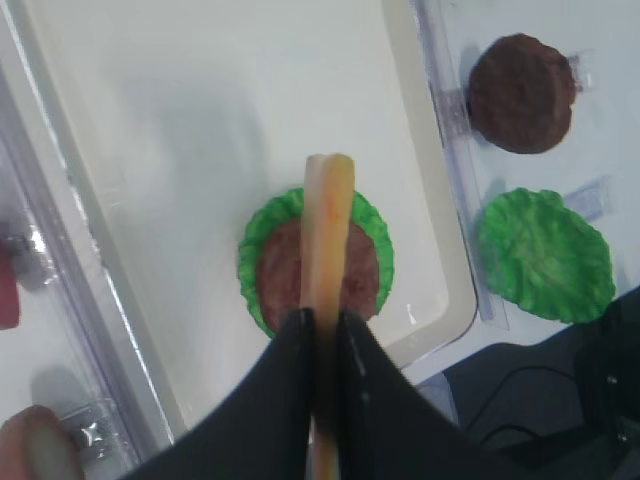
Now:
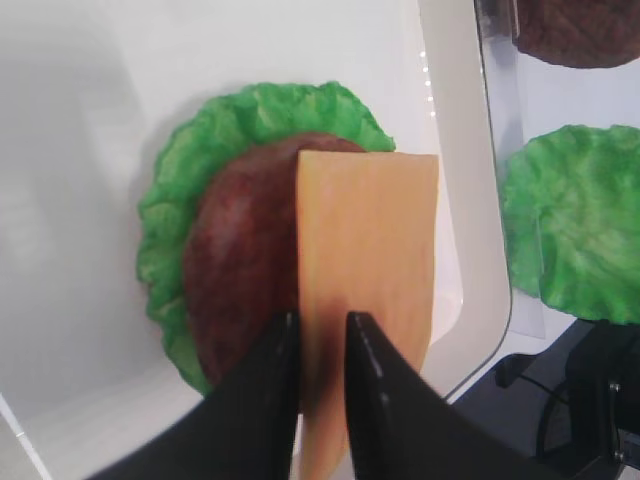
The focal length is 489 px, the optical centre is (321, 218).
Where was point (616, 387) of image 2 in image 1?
[613, 380]
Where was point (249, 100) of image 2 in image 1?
[289, 197]
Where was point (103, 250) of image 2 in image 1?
[226, 263]
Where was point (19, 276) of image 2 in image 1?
[192, 274]
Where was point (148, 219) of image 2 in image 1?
[242, 252]
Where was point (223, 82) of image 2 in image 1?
[282, 182]
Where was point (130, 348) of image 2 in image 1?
[237, 309]
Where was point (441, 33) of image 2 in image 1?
[419, 137]
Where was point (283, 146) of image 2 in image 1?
[299, 220]
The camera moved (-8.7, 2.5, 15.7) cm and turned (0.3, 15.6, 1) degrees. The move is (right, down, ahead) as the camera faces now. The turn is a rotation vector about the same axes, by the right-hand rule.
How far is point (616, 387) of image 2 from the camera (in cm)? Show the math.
In image 1: (613, 380)
Lens distortion: small
With the camera's turn undone = (613, 380) rotated by (-0.3, -15.6, -1) degrees = (457, 361)
Shift in x = 457 - 616 = -159 px
Pixels from centre = 457 - 321 = 136 px
Depth = (focal length * move right - pixels from centre * move ahead) / shift = (489 * (-8.7) - 136 * 15.7) / (-159) = (-4254.3 - 2135.2) / (-159) = -6389.5 / (-159) = 40.2 cm
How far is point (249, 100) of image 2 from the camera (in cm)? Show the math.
In image 1: (289, 197)
Lens distortion: small
With the camera's turn undone = (289, 197) rotated by (-0.3, -15.6, -1) degrees = (149, 200)
Shift in x = 149 - 249 = -100 px
Pixels from centre = 149 - 321 = -172 px
Depth = (focal length * move right - pixels from centre * move ahead) / shift = (489 * (-8.7) - (-172) * 15.7) / (-100) = (-4254.3 - (-2700.4)) / (-100) = -1553.9 / (-100) = 15.5 cm
